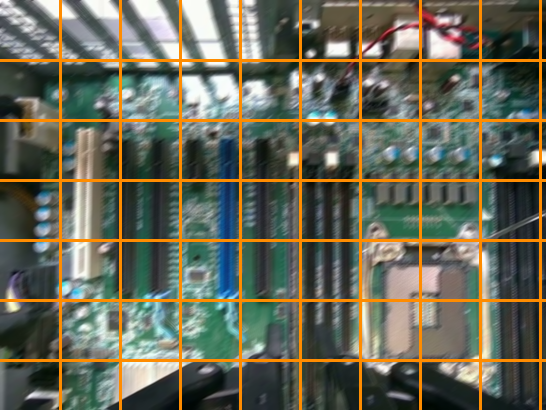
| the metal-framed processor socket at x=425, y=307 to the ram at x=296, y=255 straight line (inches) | 3.2 |
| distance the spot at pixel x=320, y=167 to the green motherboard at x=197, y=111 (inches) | 3.3 |
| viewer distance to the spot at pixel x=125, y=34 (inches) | 6.5 |
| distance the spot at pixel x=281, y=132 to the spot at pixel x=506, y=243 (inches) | 5.9 |
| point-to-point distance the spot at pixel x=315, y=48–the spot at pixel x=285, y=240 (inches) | 4.6 |
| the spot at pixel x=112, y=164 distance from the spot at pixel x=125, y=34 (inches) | 3.0 |
